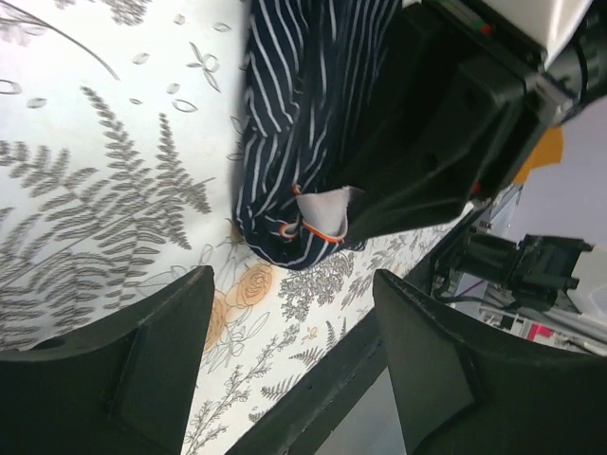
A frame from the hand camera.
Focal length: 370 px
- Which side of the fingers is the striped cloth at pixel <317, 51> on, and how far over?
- 10 mm to the right
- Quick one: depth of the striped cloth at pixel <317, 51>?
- 168 mm
